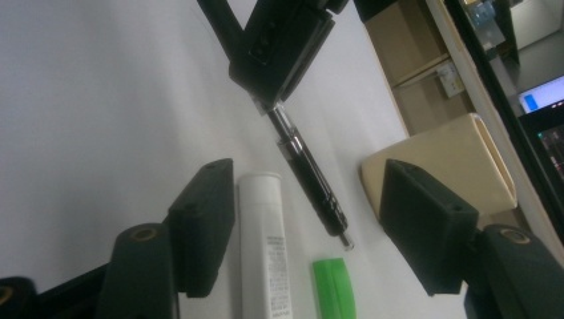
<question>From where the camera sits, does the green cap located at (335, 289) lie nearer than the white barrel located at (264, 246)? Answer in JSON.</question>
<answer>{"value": false}</answer>
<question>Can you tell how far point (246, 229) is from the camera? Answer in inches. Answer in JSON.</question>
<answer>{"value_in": 6}</answer>
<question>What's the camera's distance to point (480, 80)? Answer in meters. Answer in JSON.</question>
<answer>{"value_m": 1.24}</answer>
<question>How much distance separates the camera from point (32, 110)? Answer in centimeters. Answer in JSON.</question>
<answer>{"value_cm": 12}</answer>
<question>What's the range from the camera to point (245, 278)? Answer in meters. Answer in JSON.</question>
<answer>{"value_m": 0.14}</answer>
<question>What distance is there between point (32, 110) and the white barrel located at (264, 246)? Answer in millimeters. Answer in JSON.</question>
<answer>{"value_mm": 117}</answer>
